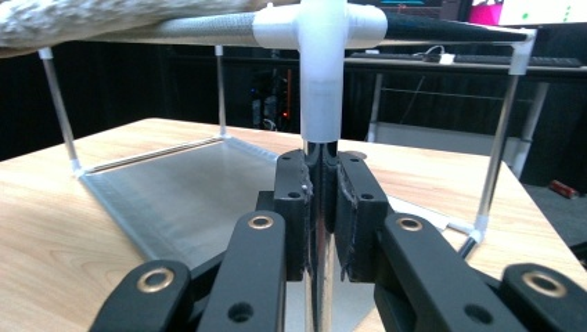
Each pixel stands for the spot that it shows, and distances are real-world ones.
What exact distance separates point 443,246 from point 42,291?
0.316m

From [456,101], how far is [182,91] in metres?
1.555

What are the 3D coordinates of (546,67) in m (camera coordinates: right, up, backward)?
(0.911, 0.356, -1.073)

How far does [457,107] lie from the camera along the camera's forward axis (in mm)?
1754

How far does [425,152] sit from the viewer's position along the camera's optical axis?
559 mm

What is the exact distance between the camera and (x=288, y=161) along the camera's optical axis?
99mm

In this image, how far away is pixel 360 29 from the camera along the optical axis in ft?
0.265

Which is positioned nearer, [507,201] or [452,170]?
[507,201]

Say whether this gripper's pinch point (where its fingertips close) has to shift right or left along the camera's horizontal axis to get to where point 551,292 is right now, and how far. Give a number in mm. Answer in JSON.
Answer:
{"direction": "right", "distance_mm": 37}

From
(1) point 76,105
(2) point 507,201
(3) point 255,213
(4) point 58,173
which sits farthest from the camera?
(1) point 76,105

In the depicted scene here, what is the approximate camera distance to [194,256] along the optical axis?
0.288 metres

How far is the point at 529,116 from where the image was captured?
4.654 feet

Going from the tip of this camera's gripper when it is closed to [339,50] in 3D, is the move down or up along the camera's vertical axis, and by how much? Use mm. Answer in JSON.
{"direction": "up", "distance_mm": 37}

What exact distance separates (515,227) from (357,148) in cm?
29.2

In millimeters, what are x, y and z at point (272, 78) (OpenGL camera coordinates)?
(-143, 610, -2091)

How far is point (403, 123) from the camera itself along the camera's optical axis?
1.858 metres

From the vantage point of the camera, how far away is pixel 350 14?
0.078 metres

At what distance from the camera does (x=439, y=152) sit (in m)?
0.558

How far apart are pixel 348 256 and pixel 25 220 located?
0.418 m

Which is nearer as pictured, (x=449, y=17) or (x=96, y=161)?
(x=96, y=161)

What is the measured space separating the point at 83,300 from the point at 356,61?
4.258 ft

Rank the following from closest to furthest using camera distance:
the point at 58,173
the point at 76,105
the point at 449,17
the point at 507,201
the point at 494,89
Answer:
the point at 507,201 → the point at 58,173 → the point at 76,105 → the point at 449,17 → the point at 494,89

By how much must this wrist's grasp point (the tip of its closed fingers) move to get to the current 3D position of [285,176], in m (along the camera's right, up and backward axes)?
(-0.011, 0.003, 0.023)

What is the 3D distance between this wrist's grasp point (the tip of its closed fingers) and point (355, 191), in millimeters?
34

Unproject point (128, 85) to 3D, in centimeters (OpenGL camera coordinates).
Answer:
(-78.0, 38.4, -142.0)

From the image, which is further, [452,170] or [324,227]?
[452,170]

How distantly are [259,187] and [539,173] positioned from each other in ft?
6.783
